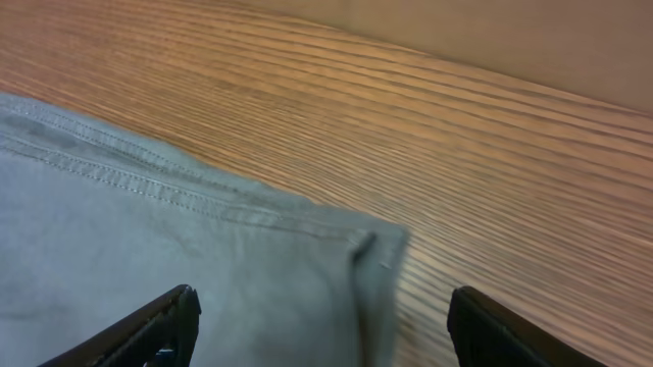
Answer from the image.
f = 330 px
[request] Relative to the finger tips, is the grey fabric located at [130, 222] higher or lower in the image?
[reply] higher
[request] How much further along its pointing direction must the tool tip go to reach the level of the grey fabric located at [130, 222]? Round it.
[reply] 9 centimeters
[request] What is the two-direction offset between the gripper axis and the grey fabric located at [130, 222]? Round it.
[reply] left by 11 centimeters, down by 3 centimeters
